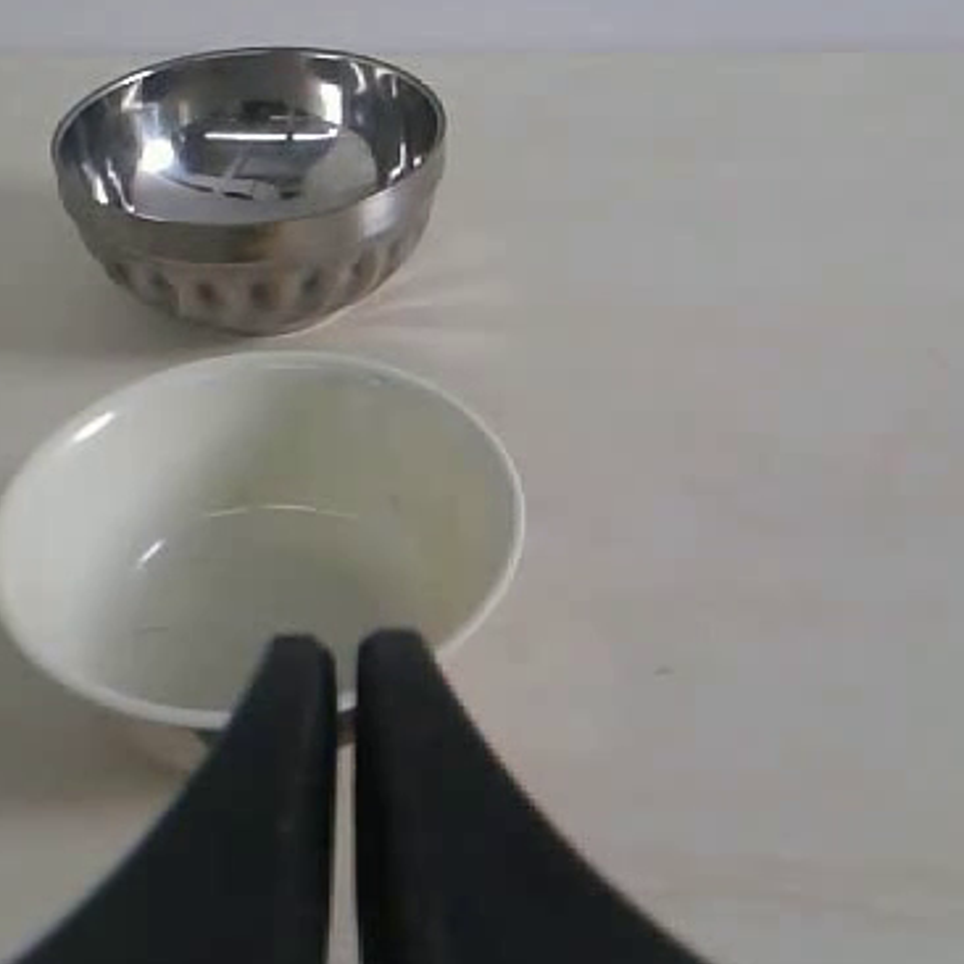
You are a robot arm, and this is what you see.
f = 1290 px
forward distance from the gripper tips along the approach axis to the steel bowl at (248, 188) - 39 centimetres.
the white bowl at (243, 499) lateral offset from the gripper axis - 3 centimetres to the left.
the white bowl at (243, 499) depth estimate - 38 centimetres.
the steel bowl at (248, 188) left-right offset from the gripper axis - 4 centimetres to the left.
